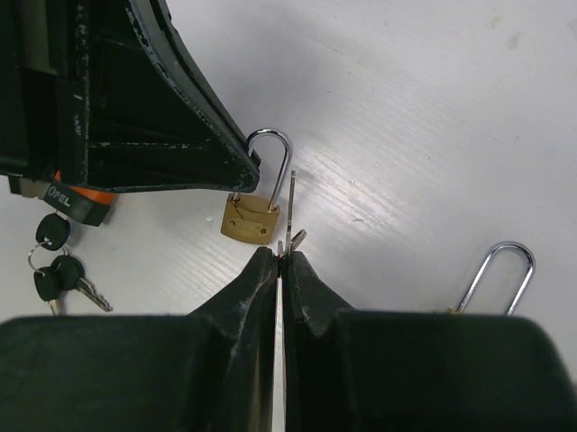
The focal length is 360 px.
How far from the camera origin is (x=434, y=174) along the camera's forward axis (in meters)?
0.20

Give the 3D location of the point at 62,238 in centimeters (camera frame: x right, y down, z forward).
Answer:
(-14.8, 1.6, 23.2)

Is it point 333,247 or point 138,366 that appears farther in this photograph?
point 333,247

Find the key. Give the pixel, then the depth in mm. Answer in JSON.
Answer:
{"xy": [290, 202], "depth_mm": 216}

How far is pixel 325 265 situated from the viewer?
0.21m

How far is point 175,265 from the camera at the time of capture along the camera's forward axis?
23.0cm

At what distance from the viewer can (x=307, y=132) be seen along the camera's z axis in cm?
22.0

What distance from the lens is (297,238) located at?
21.3 cm

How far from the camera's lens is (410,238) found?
0.20 metres

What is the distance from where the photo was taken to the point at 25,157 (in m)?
0.12

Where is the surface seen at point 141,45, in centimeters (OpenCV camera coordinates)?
(-4.8, -5.5, 11.6)

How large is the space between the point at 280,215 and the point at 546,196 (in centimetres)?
14.8

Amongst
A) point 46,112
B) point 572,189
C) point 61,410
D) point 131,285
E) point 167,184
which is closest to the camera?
point 61,410

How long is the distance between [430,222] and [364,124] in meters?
0.07

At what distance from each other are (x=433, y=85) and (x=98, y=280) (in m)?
0.25

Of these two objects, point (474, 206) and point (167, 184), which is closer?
point (167, 184)

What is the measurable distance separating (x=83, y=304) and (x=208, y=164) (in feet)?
0.50

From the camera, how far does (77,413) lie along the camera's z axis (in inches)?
1.10
